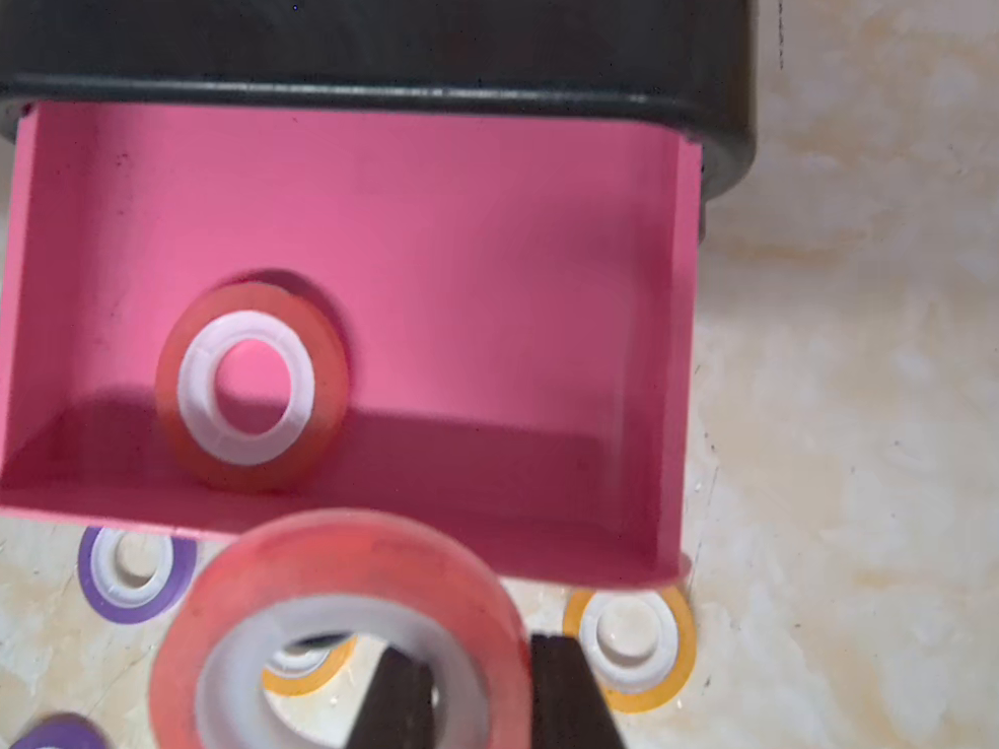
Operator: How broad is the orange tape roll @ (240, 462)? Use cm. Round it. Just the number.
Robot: 6
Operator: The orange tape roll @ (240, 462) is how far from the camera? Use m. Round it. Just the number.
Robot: 0.19
